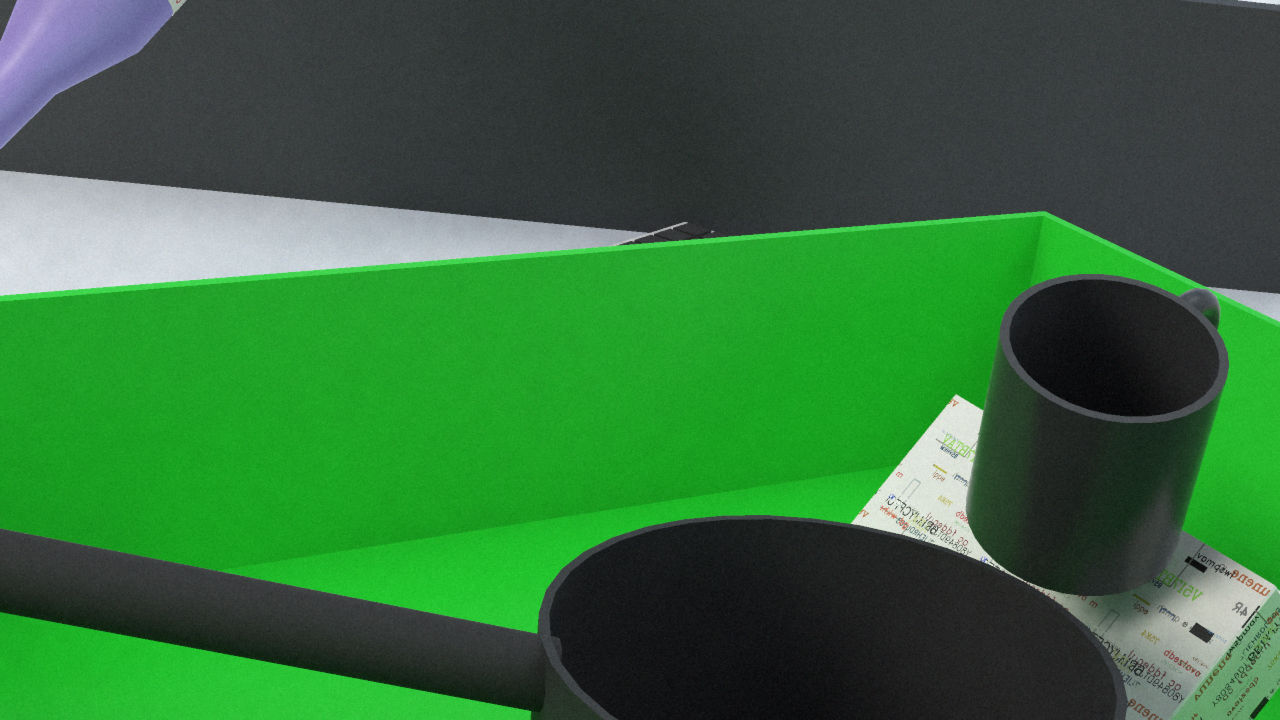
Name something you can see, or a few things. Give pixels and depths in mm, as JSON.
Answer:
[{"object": "mug", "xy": [1083, 466], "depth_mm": 680}]

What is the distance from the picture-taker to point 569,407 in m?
0.88

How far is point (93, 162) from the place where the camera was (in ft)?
4.13

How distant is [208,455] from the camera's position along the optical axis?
804 mm

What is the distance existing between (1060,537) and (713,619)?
4.56 inches

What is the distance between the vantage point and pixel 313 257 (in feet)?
3.87

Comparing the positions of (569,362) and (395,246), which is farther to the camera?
(395,246)

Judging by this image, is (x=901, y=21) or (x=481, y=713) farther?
(x=901, y=21)

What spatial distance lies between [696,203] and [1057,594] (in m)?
0.57

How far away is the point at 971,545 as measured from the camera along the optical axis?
2.595 feet

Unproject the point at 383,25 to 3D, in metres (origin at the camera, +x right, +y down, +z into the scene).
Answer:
(-0.147, -0.191, 1.237)

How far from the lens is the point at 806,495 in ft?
3.12

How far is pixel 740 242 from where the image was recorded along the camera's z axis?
2.949 feet

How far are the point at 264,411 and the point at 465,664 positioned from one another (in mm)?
242

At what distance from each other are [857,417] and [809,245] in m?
0.09

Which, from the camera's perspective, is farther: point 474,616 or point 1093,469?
point 474,616

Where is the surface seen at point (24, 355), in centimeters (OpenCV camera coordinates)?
(-21.4, -0.2, 75.2)

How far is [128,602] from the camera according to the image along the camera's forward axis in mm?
573
